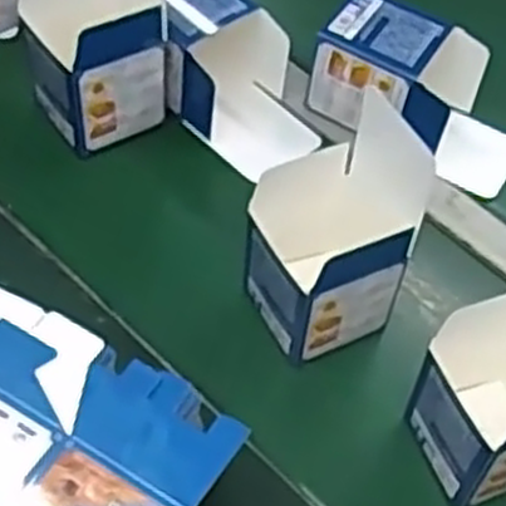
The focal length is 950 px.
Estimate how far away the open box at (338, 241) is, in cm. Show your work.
Edges: (253, 303), (433, 156)
Actual size ≈ 16.2 cm
Size in pixels = √((433 - 253)² + (303 - 156)²) = 232 px
Distance = focal length × actual size / size in pixels = 950 × 16.2 / 232 = 66.3 cm
